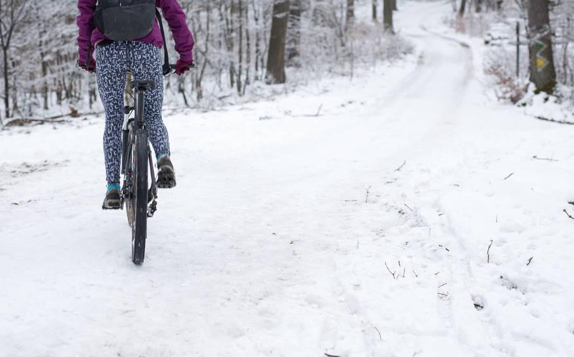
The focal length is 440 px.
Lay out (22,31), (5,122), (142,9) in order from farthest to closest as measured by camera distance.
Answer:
(22,31)
(5,122)
(142,9)

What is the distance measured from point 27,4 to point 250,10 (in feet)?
28.9

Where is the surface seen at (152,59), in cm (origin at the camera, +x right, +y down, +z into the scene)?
(-95, -84, 309)

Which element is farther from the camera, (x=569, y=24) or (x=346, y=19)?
(x=346, y=19)

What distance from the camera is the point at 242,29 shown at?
17537mm

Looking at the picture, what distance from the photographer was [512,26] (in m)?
24.1

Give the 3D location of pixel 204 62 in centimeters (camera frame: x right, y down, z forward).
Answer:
(-308, -429, 1622)

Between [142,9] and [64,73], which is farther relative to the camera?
[64,73]

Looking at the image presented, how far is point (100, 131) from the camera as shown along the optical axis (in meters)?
8.05

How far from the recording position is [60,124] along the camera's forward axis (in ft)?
32.5

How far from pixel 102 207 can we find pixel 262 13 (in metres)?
17.1

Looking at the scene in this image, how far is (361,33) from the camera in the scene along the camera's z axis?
86.6ft

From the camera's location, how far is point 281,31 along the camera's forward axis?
16246 millimetres

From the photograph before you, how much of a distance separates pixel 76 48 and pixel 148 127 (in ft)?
47.6

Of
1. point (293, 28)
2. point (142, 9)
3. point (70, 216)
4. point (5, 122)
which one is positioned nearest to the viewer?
point (142, 9)

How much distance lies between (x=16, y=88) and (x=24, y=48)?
1530mm

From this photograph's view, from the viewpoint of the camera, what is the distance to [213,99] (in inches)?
565

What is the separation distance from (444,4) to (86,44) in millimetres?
67874

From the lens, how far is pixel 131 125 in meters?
3.07

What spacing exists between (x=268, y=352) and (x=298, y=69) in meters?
17.4

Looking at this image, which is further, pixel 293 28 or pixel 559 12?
pixel 293 28

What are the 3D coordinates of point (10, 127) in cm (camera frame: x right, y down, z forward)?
(-606, -111, 951)

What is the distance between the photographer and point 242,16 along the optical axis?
17.4 metres
